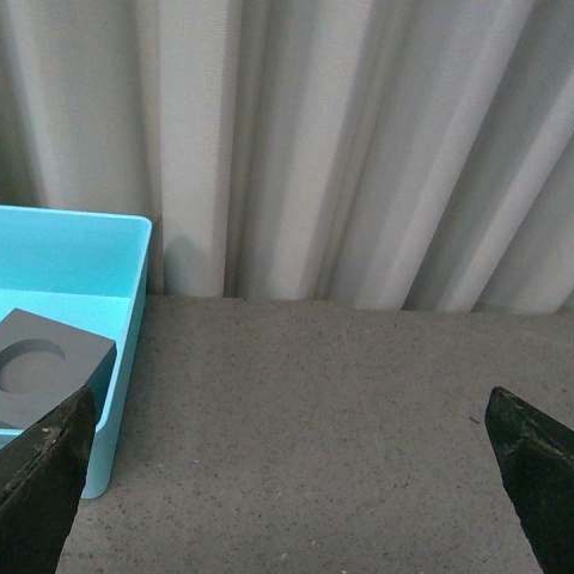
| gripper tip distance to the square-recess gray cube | 304 mm. |
